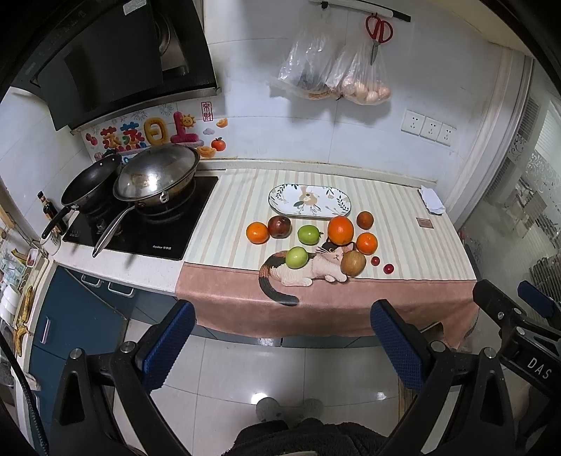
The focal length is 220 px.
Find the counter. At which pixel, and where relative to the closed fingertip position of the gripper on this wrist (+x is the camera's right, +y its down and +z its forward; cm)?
(115, 261), offset (-54.2, 4.1, 41.1)

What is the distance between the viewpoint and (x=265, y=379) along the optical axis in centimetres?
98.6

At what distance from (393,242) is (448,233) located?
0.987ft

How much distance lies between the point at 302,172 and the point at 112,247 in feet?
2.567

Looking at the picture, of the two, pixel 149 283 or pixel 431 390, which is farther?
pixel 149 283

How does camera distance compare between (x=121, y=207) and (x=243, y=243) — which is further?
(x=121, y=207)

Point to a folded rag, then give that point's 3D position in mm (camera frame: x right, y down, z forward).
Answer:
[432, 205], at (620, -135, 728)

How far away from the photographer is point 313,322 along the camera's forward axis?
553 millimetres

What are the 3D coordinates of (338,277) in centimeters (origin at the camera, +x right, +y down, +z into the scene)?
(14.6, 10.3, 54.2)

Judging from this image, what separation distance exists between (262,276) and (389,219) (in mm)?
480

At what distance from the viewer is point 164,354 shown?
7.5cm

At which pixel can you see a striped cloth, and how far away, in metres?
(403, 225), 0.676 metres

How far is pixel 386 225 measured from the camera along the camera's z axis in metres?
0.671

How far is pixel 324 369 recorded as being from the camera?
1024 mm

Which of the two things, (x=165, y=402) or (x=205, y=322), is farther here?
(x=165, y=402)

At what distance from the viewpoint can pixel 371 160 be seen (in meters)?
0.783

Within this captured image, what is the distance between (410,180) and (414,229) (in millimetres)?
287

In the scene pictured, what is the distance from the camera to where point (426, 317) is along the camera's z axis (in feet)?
1.827

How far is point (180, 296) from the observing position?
506mm

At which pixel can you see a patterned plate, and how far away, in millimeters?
(309, 200), 720 millimeters

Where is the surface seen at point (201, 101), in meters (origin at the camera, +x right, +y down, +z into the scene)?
(-0.293, -0.495, 0.623)
